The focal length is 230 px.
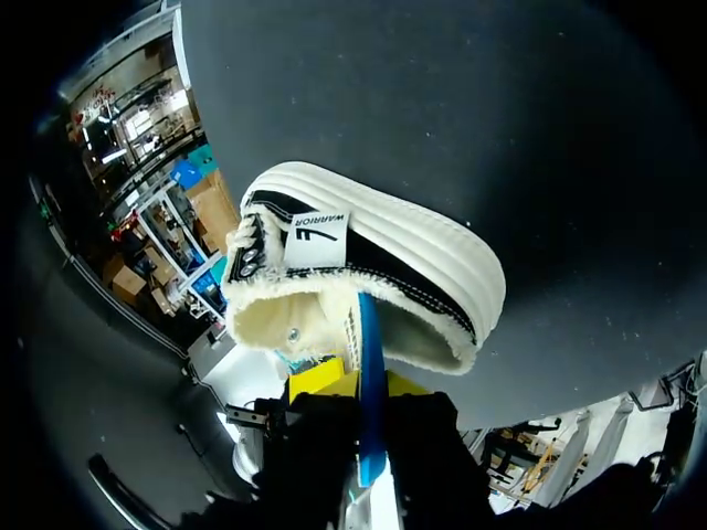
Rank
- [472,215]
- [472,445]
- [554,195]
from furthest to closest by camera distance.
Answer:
1. [472,445]
2. [472,215]
3. [554,195]

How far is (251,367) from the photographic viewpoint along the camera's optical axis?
3.10 meters

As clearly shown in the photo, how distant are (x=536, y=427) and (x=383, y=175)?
2.30m

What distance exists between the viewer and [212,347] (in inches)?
121.79

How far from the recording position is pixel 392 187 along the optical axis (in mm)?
124

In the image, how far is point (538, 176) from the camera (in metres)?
0.06

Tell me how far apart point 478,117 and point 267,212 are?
0.14 m

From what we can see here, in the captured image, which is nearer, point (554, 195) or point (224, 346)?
point (554, 195)

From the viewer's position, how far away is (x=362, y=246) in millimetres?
111

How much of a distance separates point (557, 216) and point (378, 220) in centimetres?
8.5

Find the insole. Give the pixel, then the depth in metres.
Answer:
(370, 353), 0.098 metres

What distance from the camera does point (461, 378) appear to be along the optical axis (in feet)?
0.72

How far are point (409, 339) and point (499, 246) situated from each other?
0.236 ft

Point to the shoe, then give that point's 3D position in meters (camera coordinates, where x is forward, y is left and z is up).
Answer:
(376,236), at (0.110, -0.004, 0.021)

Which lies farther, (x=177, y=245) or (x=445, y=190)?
(x=177, y=245)

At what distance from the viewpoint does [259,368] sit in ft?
10.15

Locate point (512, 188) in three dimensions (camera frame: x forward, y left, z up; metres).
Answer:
(0.075, -0.058, 0.038)

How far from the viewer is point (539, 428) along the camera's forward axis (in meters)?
1.28

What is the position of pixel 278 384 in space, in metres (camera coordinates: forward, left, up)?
(2.966, 1.300, -1.507)
